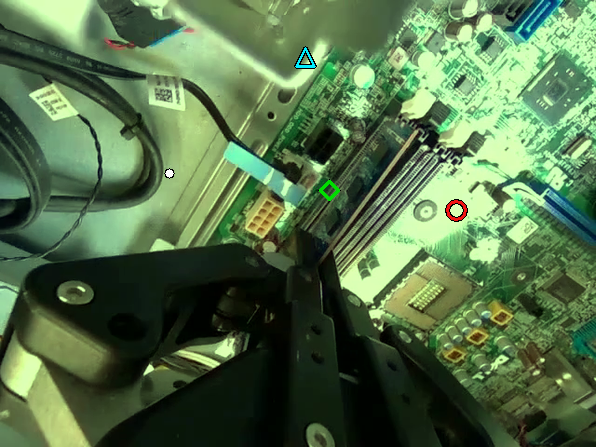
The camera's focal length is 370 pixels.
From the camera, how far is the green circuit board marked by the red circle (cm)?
16
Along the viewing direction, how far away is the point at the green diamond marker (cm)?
15
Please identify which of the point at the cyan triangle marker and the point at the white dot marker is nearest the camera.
point at the cyan triangle marker
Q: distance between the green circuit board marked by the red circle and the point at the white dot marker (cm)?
13
